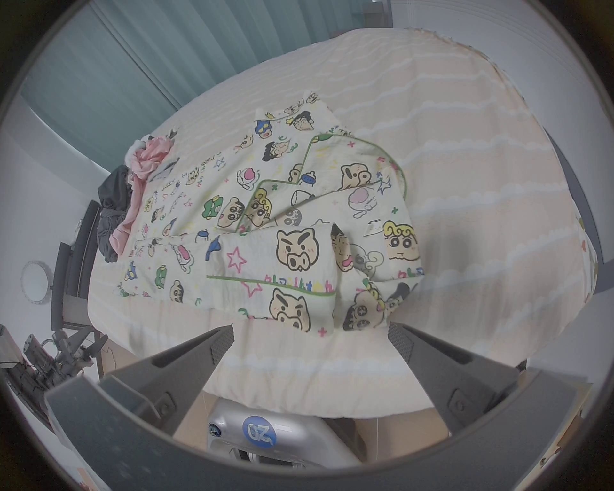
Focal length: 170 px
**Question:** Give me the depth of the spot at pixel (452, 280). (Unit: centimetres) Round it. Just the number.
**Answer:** 13

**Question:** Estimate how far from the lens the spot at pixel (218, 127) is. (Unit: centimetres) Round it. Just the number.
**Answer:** 39

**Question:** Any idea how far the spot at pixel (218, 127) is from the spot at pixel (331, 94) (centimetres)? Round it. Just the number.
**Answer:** 34

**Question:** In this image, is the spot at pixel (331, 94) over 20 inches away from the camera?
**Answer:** no

